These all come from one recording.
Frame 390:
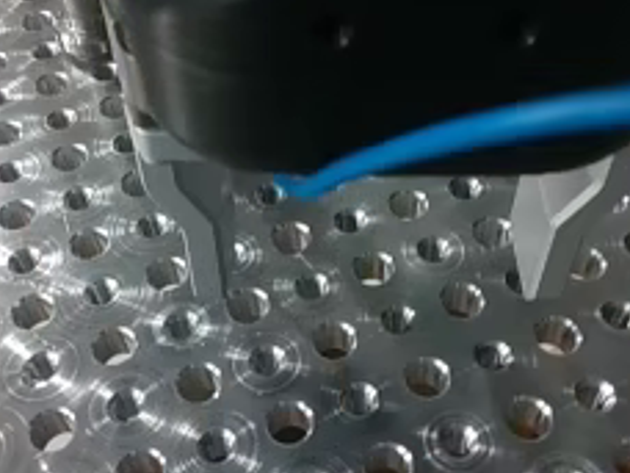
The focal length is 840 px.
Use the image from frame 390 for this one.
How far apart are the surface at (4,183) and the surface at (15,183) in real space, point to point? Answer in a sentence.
My estimate is 0.3 centimetres.
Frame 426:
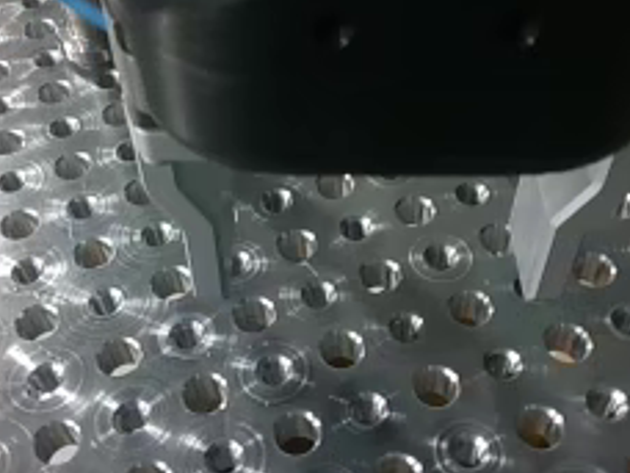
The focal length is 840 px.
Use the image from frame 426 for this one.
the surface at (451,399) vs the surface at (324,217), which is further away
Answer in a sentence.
It's the surface at (324,217).
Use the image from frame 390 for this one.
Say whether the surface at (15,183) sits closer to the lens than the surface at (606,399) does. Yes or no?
No.
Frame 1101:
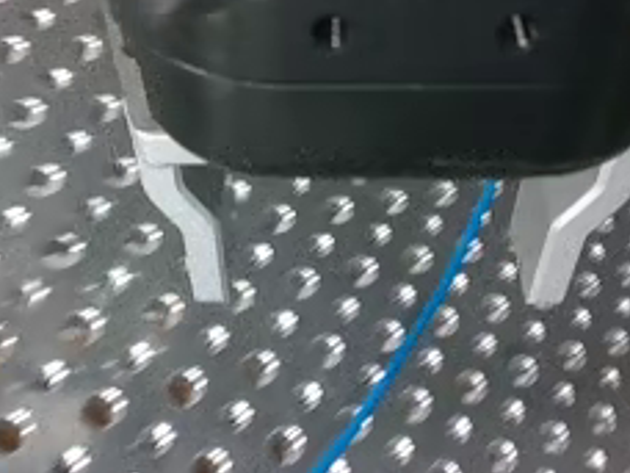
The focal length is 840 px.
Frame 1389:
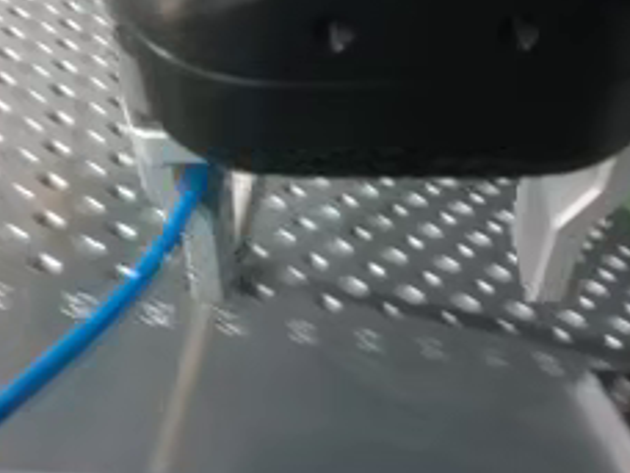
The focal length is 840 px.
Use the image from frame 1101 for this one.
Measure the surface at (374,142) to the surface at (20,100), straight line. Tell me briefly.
Just about 15.5 centimetres.
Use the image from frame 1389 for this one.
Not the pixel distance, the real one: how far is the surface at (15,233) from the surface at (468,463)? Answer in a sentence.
It comes to 13.3 centimetres.
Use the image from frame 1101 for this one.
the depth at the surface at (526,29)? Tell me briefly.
Maybe 7.8 centimetres.
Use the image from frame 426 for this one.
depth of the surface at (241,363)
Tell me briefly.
Estimated at 16.7 centimetres.
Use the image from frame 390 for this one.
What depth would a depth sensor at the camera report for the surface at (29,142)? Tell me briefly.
20.9 centimetres from the camera.
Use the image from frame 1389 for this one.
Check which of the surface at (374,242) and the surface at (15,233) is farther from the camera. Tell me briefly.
The surface at (374,242), by depth.
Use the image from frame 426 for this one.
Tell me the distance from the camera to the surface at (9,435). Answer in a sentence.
I'd say 15.9 centimetres.
